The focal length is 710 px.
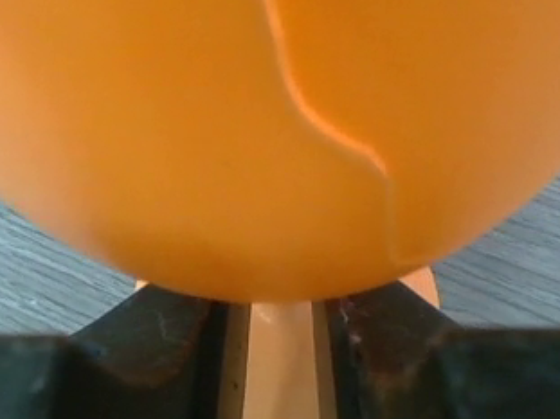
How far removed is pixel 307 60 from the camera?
0.055 meters

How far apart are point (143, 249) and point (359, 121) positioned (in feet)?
0.095

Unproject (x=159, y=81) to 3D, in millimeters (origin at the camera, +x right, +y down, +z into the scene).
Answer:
(-10, -10, 56)

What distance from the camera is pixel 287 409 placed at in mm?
163

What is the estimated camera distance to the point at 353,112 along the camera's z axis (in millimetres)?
59

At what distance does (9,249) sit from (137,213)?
0.128 metres

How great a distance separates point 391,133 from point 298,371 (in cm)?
11.3

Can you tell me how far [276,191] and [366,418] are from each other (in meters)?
0.024

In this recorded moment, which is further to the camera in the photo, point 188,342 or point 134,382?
point 188,342

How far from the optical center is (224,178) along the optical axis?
0.065 meters

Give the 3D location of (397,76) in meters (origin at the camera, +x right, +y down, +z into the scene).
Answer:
(0.010, -0.011, 0.057)

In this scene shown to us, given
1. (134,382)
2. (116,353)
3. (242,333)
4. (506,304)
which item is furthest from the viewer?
(506,304)

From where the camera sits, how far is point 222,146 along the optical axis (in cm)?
6.1

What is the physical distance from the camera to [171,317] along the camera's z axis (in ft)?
0.287

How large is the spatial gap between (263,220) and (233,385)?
0.039 metres

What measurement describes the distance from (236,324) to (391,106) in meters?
0.055

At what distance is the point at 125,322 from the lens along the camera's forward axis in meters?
0.086

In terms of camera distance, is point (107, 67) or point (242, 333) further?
point (242, 333)

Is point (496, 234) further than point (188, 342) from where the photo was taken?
Yes

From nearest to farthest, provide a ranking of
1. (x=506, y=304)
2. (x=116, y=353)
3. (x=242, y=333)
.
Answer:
(x=116, y=353)
(x=242, y=333)
(x=506, y=304)

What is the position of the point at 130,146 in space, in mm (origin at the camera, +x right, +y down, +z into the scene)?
(-13, -6, 62)

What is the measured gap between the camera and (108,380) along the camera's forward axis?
0.044 meters

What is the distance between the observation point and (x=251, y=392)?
0.538 feet
